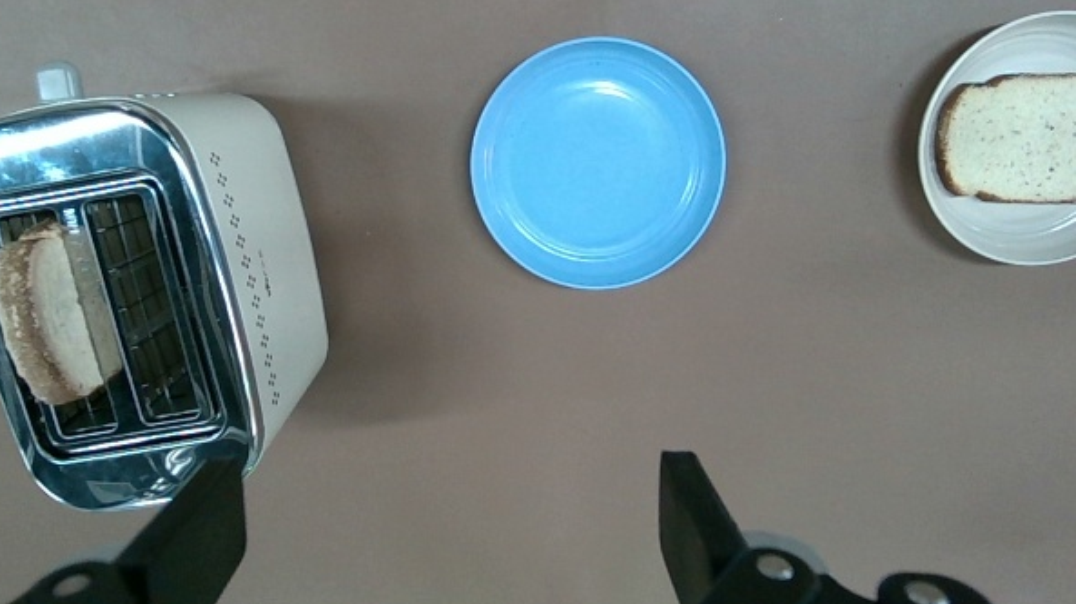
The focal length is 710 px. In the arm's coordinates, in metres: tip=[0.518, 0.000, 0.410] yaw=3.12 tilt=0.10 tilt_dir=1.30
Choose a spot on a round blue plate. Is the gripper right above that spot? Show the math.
Round blue plate: pixel (597, 149)
Spot straight below the gripper: (501, 186)
Offset right in the image ≈ 0.077 m
Offset up in the image ≈ 0.029 m
Image right, in the arm's axes = (cos(yaw), sin(yaw)) = (cos(3.12), sin(3.12)) = (-1.000, 0.022)
Image up, in the arm's axes = (-sin(yaw), cos(yaw)) = (-0.022, -1.000)
Move = offset right × image right + offset up × image up = 0.077 × (-1.000, 0.022) + 0.029 × (-0.022, -1.000) = (-0.078, -0.027) m
New position = tip + move = (0.518, 0.000) + (-0.078, -0.027) = (0.440, -0.027) m
Length of the move = √((-0.078)² + (-0.027)²) = 0.083 m
Lined up (within 0.02 m)? 0.083 ≥ 0.02, so no
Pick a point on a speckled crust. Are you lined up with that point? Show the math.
Speckled crust: pixel (26, 345)
Spot straight below the gripper: (501, 186)
Offset right in the image ≈ -0.244 m
Offset up in the image ≈ -0.045 m
Image right, in the arm's axes = (cos(yaw), sin(yaw)) = (cos(3.12), sin(3.12)) = (-1.000, 0.022)
Image up, in the arm's axes = (-sin(yaw), cos(yaw)) = (-0.022, -1.000)
Move = offset right × image right + offset up × image up = -0.244 × (-1.000, 0.022) + (-0.045) × (-0.022, -1.000) = (0.245, 0.040) m
New position = tip + move = (0.518, 0.000) + (0.245, 0.040) = (0.763, 0.040) m
Length of the move = √(0.245² + 0.040²) = 0.248 m
Lined up (within 0.02 m)? 0.248 ≥ 0.02, so no
